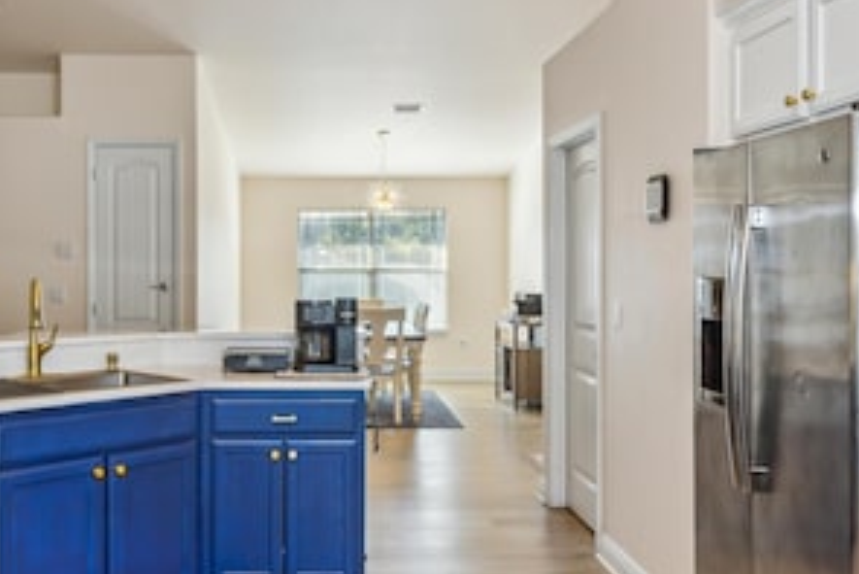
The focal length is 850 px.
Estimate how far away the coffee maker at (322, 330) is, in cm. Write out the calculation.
Edge pixels: (326, 298), (326, 371)
Real span ≈ 32.0 cm
Span in the image = 371 - 298 = 73 px
Depth = focal length × real span / span in the image = 850 × 32.0 / 73 = 372.6 cm
